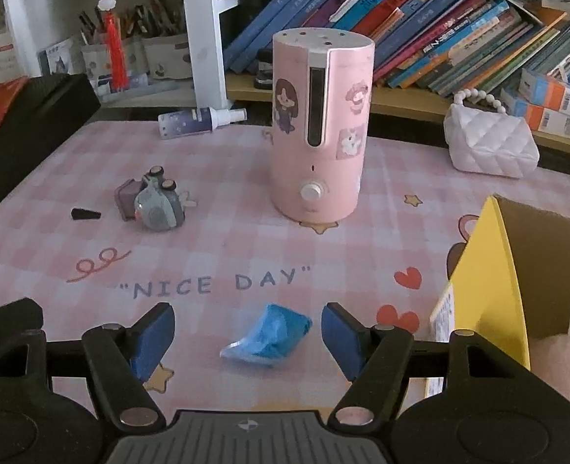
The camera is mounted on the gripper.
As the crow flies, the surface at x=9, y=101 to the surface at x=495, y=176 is 74.5 centimeters.
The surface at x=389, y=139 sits 49.5 centimeters from the camera.
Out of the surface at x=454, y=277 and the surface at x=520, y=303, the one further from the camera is the surface at x=454, y=277.
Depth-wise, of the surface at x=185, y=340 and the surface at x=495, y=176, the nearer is the surface at x=185, y=340.
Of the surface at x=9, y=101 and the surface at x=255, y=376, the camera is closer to the surface at x=255, y=376.
